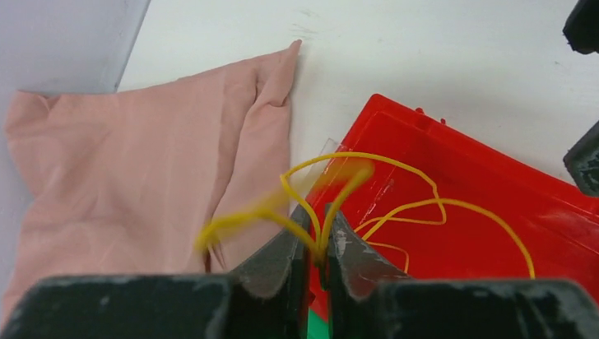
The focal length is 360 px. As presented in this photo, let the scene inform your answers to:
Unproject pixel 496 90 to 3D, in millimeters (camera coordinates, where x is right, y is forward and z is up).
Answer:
(139, 241, 56)

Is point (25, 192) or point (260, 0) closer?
point (260, 0)

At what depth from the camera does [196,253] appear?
293 millimetres

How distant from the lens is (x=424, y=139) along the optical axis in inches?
7.43

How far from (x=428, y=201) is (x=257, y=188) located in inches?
5.17

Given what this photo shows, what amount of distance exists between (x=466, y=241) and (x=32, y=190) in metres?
0.436

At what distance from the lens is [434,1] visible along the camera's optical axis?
277 mm

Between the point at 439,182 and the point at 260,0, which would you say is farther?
the point at 260,0

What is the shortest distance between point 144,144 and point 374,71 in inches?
9.73

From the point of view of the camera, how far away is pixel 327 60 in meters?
0.312

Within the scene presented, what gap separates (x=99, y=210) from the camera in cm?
37.6

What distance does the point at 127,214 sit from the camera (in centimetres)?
36.5

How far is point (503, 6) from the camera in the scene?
0.251 meters

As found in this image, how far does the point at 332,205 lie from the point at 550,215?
12.4 centimetres

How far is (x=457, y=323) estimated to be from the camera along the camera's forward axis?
1.19 inches

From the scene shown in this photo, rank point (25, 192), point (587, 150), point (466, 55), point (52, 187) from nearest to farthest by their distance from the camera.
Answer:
point (587, 150) → point (466, 55) → point (52, 187) → point (25, 192)

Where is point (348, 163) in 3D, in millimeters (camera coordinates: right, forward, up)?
(29, 205, 4)

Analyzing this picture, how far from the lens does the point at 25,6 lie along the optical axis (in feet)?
1.257

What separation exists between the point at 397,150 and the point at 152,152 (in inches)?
10.20

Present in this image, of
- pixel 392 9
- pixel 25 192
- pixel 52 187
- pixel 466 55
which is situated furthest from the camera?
pixel 25 192

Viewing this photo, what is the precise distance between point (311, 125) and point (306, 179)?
0.048 metres

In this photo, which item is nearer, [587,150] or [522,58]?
[587,150]

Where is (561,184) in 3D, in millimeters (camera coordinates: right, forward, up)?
(117, 150, -7)
